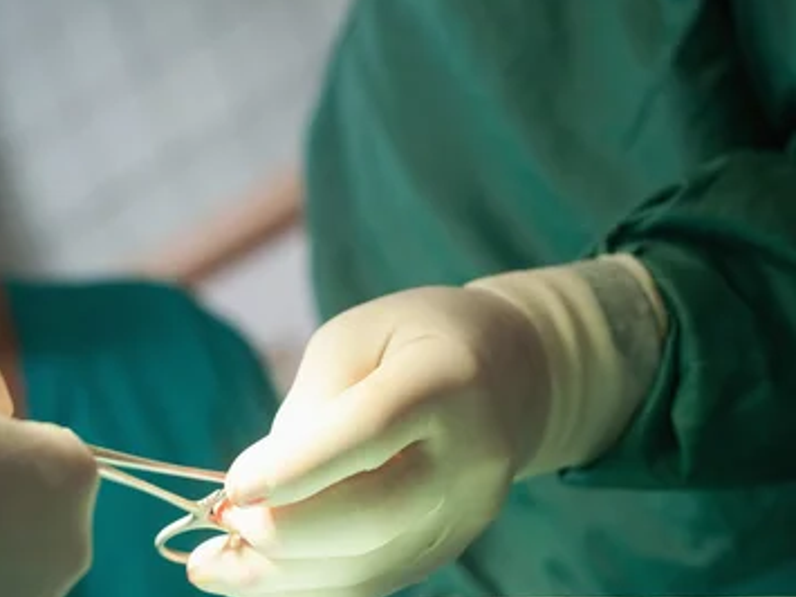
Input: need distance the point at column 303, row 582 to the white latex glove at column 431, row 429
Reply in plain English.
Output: The point at column 303, row 582 and the white latex glove at column 431, row 429 sit about 81 mm from each other.
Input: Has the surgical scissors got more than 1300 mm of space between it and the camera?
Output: nope
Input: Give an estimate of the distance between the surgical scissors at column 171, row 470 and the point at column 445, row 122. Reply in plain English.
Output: Between the surgical scissors at column 171, row 470 and the point at column 445, row 122, the distance is 439 mm.
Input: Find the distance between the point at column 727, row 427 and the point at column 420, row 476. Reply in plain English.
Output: The distance separating the point at column 727, row 427 and the point at column 420, row 476 is roughly 149 mm.
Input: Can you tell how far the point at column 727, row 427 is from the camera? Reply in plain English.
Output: The depth of the point at column 727, row 427 is 913 mm.
